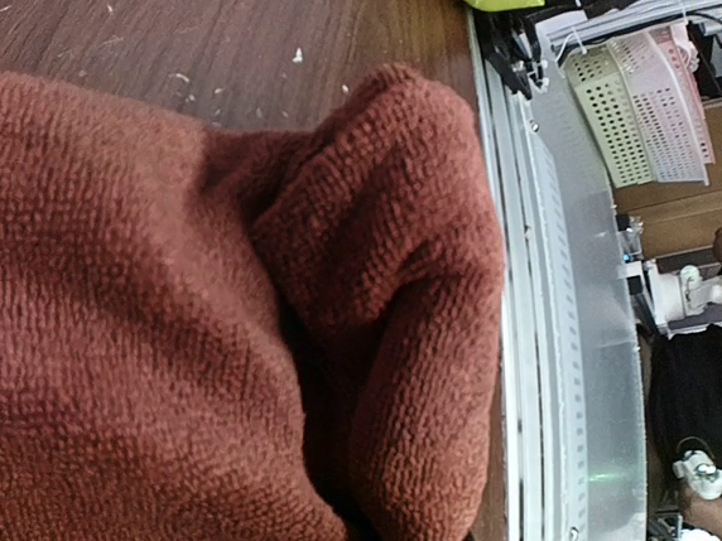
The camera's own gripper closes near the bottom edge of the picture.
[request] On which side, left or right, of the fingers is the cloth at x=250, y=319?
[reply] Left.
